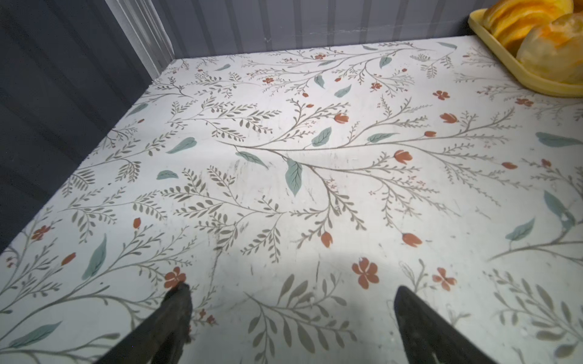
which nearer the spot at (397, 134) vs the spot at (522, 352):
spot at (522, 352)
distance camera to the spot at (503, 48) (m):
0.244
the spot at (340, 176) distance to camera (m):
0.177
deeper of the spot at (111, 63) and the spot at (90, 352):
spot at (111, 63)
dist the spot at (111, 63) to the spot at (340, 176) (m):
0.382
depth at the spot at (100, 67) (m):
0.297
